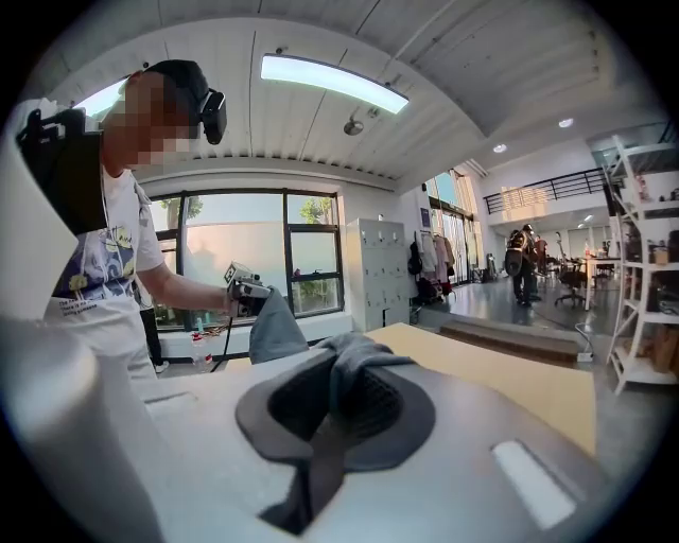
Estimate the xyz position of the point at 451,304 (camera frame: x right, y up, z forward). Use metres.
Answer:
(2.171, -0.673, 2.750)

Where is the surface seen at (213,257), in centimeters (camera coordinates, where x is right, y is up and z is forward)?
(-193.5, 20.7, 205.0)

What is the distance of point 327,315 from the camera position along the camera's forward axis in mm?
2614

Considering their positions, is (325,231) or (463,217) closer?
(325,231)

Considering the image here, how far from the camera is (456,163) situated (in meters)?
1.818

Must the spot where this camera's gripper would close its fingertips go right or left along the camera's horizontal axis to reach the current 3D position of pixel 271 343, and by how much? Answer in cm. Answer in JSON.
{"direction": "left", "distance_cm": 15.7}

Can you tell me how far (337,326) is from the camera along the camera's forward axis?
2.493m

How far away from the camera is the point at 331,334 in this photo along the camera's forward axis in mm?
2445

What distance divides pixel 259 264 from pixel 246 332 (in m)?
1.021

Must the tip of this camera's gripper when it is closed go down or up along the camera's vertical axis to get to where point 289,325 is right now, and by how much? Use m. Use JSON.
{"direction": "down", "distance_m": 0.078}

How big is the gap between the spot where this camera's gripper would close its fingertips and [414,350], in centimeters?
69.3

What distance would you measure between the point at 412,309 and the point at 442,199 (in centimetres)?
377.9

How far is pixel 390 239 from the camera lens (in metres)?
2.417

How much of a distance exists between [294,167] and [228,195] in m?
1.174

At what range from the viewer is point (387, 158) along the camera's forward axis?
225.1 cm

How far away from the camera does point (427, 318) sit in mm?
2645

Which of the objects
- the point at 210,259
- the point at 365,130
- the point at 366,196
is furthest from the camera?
the point at 366,196

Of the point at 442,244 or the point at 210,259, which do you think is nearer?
the point at 210,259

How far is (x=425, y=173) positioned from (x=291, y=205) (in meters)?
2.400

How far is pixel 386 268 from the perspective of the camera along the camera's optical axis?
7.743 ft

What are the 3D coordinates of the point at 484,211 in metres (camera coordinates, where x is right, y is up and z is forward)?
(5.737, 2.378, 4.909)

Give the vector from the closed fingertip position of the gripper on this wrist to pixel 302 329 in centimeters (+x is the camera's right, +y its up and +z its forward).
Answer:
(-56.3, -82.1, 216.5)

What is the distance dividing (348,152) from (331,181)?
57.7cm

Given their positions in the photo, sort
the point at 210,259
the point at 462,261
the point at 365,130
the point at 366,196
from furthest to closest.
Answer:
the point at 462,261
the point at 366,196
the point at 210,259
the point at 365,130

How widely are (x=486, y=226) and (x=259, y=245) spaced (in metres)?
7.582

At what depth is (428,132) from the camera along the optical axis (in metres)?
1.565

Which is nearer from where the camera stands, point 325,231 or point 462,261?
point 325,231
